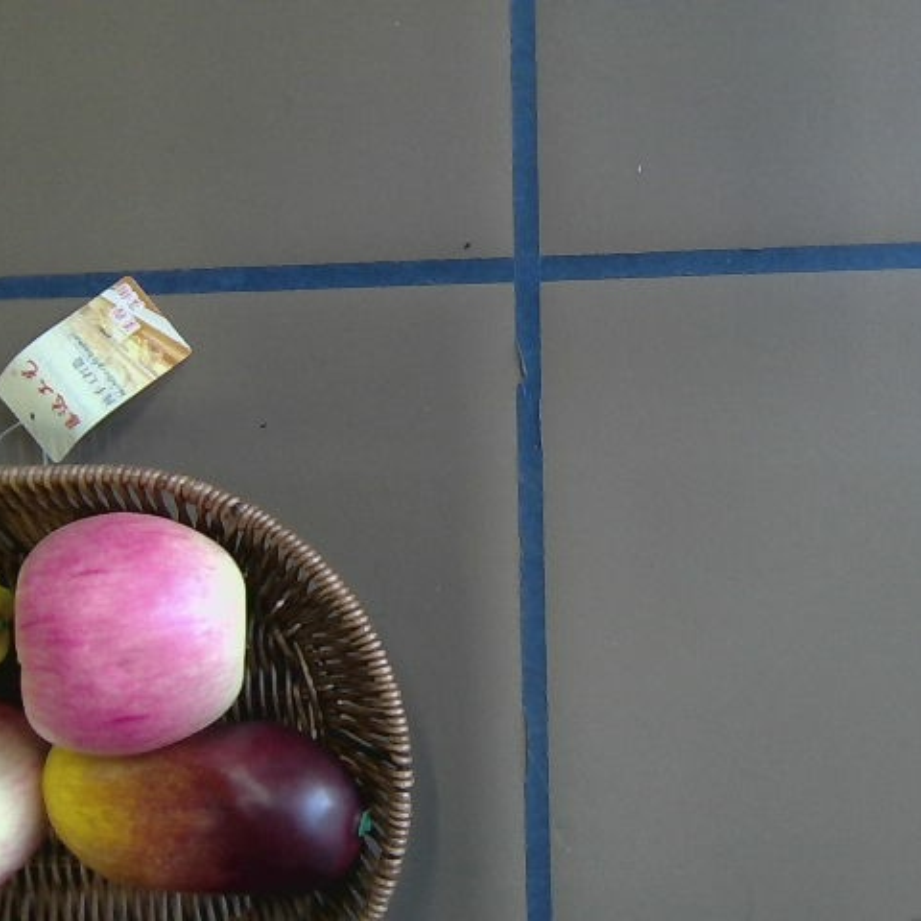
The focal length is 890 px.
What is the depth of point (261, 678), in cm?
35.4
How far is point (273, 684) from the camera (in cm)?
35.5
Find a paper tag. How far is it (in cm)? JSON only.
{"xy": [93, 367], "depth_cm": 35.7}
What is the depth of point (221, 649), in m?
0.299
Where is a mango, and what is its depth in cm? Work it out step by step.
Pixel: (198, 804)
Edges: (50, 822), (358, 802)
Apparent size = √((358 − 50)² + (822 − 802)²) = 309 px
Real size ≈ 10.8 cm
Distance = focal length × real size / apparent size = 890 × 10.8 / 309 = 31.1 cm
